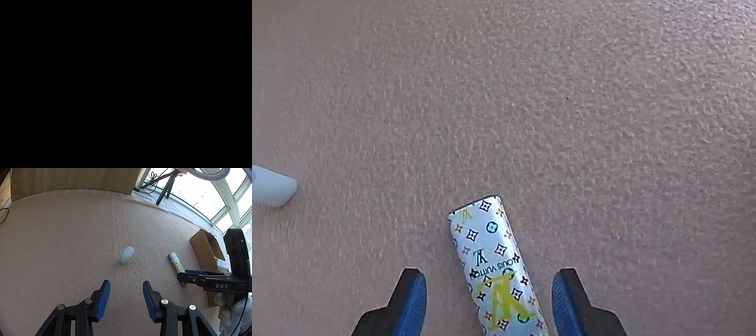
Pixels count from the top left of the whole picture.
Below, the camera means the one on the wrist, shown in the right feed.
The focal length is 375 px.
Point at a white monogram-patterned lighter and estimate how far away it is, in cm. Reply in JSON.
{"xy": [505, 302], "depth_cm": 13.3}
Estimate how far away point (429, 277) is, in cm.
15.4
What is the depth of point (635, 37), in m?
0.152
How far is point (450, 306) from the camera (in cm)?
14.8
